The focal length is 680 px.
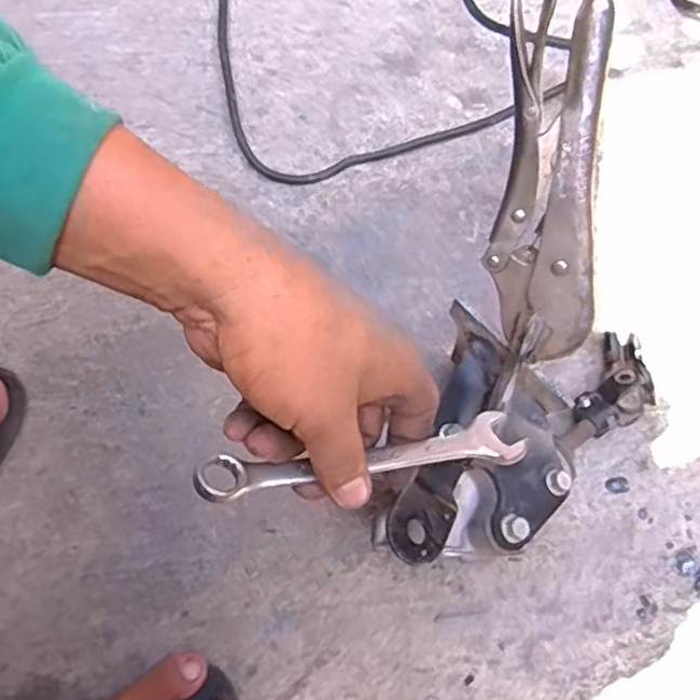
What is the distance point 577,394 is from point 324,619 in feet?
0.935

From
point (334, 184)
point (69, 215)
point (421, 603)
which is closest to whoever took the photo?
point (69, 215)

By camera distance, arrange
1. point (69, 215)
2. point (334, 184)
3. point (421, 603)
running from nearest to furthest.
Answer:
1. point (69, 215)
2. point (421, 603)
3. point (334, 184)

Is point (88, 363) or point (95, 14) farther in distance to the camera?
point (95, 14)

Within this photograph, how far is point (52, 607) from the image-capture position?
55.0cm

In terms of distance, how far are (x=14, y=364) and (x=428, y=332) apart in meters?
0.361

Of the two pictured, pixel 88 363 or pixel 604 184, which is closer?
pixel 88 363

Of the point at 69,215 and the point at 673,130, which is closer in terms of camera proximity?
the point at 69,215

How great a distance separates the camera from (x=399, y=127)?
0.657 metres

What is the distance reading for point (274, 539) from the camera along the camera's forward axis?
0.562 meters

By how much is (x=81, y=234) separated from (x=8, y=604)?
0.436 meters

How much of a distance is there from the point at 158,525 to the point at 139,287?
35.9cm

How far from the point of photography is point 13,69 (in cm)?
22.3

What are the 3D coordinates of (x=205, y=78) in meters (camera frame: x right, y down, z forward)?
(-0.141, -0.265, 0.658)

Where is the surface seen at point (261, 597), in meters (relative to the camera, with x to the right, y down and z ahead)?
(-0.072, 0.200, 0.555)

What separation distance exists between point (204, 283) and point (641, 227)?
0.523 m

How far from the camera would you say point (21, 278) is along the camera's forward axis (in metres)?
0.600

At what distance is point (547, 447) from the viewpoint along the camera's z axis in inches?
20.17

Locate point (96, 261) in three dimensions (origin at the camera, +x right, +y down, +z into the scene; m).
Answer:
(-0.094, -0.033, 0.250)

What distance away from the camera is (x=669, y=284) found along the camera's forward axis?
0.632 metres

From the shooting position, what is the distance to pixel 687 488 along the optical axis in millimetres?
602

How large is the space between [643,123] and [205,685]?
2.109 ft

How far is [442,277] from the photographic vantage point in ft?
2.065
